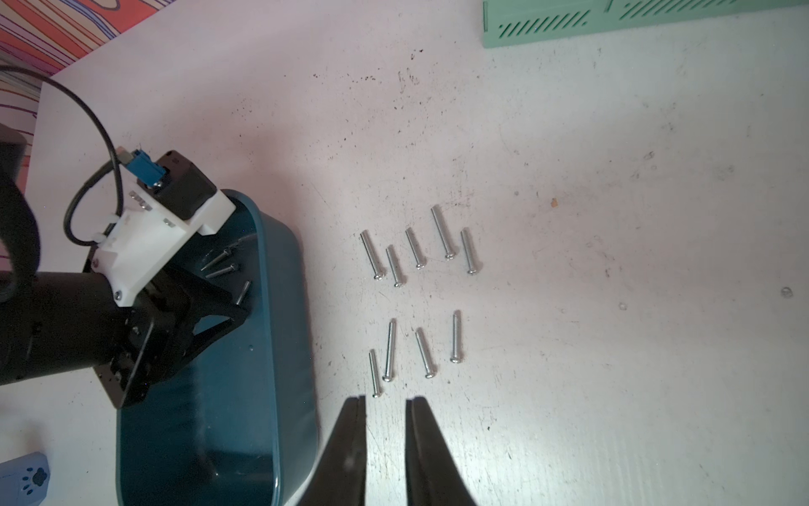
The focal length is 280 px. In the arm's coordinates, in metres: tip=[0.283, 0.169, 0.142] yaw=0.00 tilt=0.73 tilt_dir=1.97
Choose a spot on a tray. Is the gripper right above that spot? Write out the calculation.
Tray: pixel (210, 439)
Going straight down, the gripper lands at: (451, 359)
Gap right in the picture ≈ -0.237 m
Gap up in the picture ≈ -0.083 m
Picture right, in the arm's axes = (cos(yaw), sin(yaw)) = (cos(0.00), sin(0.00)) = (1.000, 0.000)
Picture up, in the arm's axes = (-sin(yaw), cos(yaw)) = (0.000, 1.000)
Move = gap right * picture right + gap up * picture up = -0.237 * (1.000, 0.000) + (-0.083) * (0.000, 1.000) = (-0.237, -0.083) m
Goal = tip + move = (0.283, 0.169) + (-0.237, -0.083) = (0.046, 0.086) m
Length of the move = sqrt((-0.237)^2 + (-0.083)^2) = 0.251 m
Lined up (within 0.02 m)? 0.251 >= 0.02, so no
